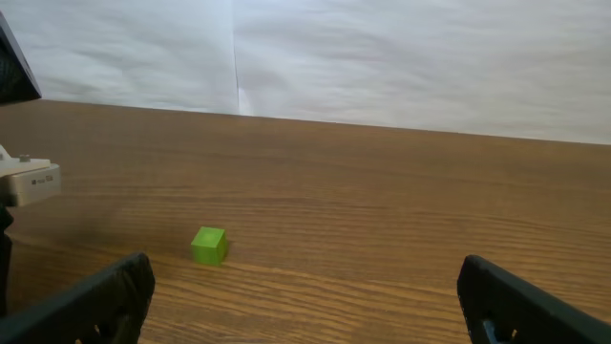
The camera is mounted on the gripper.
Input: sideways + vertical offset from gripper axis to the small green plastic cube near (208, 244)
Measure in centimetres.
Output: The gripper should go 9.6 centimetres left and 13.0 centimetres down.
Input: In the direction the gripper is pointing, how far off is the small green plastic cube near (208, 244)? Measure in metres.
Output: 0.162 metres along the approach axis.
